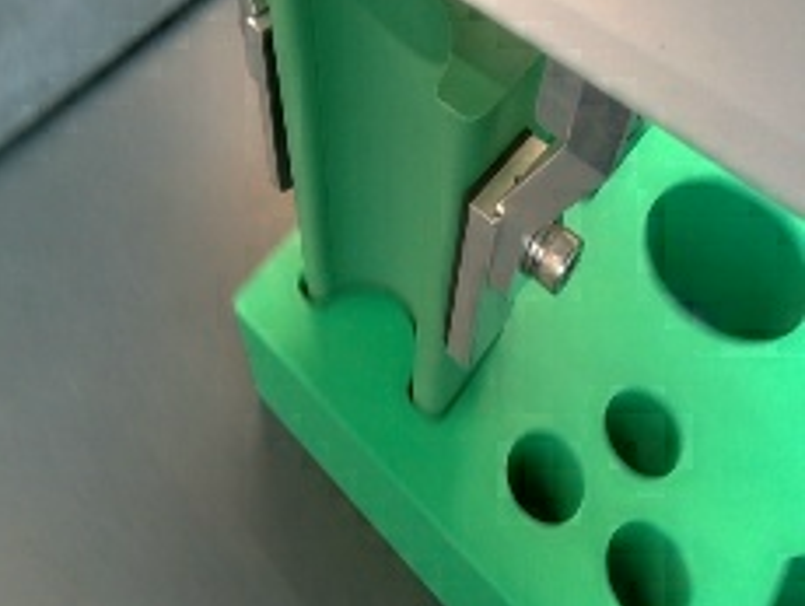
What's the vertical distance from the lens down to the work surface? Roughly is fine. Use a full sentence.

The lens's height over the work surface is 197 millimetres.

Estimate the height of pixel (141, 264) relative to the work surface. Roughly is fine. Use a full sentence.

Measured up from the work surface, pixel (141, 264) is at 0 millimetres.

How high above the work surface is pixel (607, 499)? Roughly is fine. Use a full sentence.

Pixel (607, 499) is 48 millimetres above the work surface.

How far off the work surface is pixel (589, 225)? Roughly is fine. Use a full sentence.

Measured up from the work surface, pixel (589, 225) is at 49 millimetres.

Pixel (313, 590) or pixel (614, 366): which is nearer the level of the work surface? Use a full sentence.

Of pixel (313, 590) and pixel (614, 366), pixel (313, 590) is lower.

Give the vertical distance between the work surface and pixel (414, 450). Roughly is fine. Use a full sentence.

Pixel (414, 450) is 48 millimetres above the work surface.

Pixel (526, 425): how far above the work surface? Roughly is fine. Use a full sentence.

Measured up from the work surface, pixel (526, 425) is at 47 millimetres.

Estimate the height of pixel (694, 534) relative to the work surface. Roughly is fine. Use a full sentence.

Pixel (694, 534) is 49 millimetres above the work surface.

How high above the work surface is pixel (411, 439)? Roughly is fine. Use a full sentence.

Pixel (411, 439) is 48 millimetres above the work surface.

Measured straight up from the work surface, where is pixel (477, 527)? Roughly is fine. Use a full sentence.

Relative to the work surface, the height of pixel (477, 527) is 48 millimetres.

